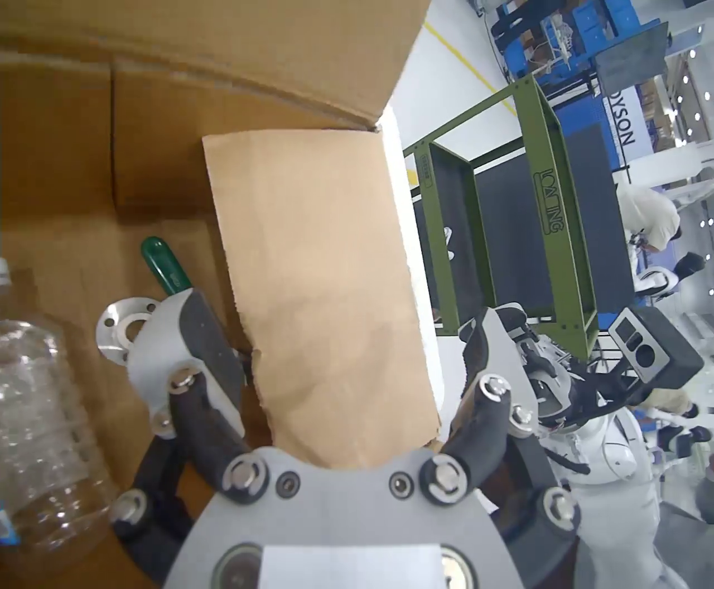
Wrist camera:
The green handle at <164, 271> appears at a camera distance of 21.7 centimeters.
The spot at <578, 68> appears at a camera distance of 346.3 centimeters.
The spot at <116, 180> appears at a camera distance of 16.2 centimeters.
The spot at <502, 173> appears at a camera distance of 121.6 centimeters.
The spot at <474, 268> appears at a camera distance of 108.5 centimeters.
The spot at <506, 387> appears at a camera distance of 8.2 centimeters.
